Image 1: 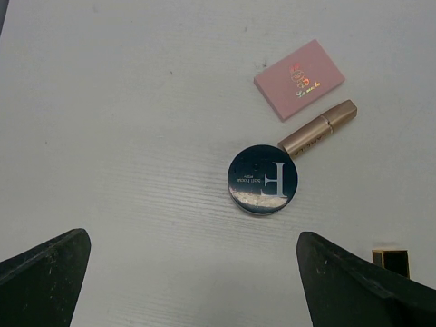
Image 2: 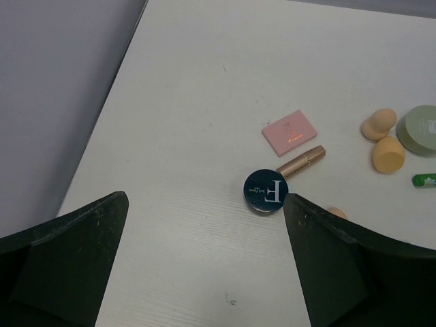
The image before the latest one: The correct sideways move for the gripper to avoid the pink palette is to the left.
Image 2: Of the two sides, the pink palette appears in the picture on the right.
